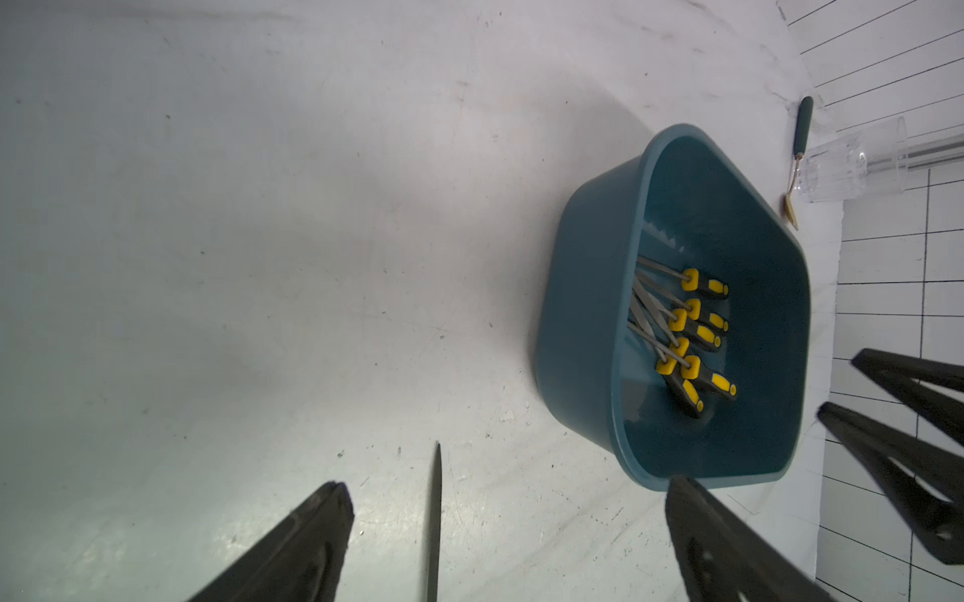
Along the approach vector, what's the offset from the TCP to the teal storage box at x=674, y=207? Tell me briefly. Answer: That'd be 0.165 m.
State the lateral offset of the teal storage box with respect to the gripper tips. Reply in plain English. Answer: 0.118 m right to line up with the teal storage box.
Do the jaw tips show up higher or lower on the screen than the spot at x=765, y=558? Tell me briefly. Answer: In the image, the jaw tips appear higher than the spot at x=765, y=558.
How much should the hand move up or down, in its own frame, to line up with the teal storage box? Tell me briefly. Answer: Offset is 0.039 m up.
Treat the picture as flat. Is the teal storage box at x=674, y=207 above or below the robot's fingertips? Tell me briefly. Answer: In the picture, the teal storage box at x=674, y=207 is above the robot's fingertips.
